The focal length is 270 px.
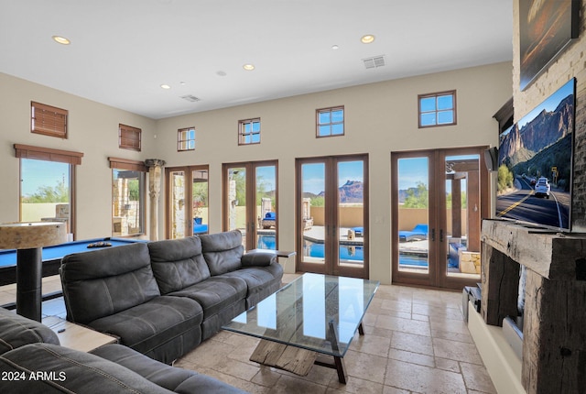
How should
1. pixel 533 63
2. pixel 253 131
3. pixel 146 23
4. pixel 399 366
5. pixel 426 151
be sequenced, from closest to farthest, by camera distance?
1. pixel 533 63
2. pixel 399 366
3. pixel 146 23
4. pixel 426 151
5. pixel 253 131

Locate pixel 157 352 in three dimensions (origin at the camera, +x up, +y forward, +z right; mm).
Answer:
(-1256, 2186, -1093)

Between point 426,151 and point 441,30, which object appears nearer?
point 441,30

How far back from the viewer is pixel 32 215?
4676 mm

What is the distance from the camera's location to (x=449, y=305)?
3713mm

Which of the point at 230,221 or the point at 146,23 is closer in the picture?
the point at 146,23

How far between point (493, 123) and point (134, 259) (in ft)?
16.8

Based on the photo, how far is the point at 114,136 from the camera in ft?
19.3

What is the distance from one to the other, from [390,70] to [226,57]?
254cm

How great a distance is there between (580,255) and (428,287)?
141 inches

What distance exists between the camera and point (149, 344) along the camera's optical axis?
83.0 inches

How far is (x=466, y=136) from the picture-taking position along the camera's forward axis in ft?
13.8

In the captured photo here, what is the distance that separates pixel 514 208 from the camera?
218cm

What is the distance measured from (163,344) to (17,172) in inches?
174

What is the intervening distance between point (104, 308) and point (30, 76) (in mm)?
4474

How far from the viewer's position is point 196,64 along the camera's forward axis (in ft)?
13.5

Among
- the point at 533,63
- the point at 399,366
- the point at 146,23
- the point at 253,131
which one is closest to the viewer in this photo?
the point at 533,63

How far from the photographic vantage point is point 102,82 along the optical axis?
4.63m

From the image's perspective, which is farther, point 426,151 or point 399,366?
point 426,151

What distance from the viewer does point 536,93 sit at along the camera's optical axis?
2018 millimetres

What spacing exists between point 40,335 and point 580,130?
265 centimetres

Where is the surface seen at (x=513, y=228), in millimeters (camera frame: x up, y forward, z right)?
(-211, 1802, 1469)

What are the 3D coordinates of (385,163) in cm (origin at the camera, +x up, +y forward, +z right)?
(58, 468, 159)
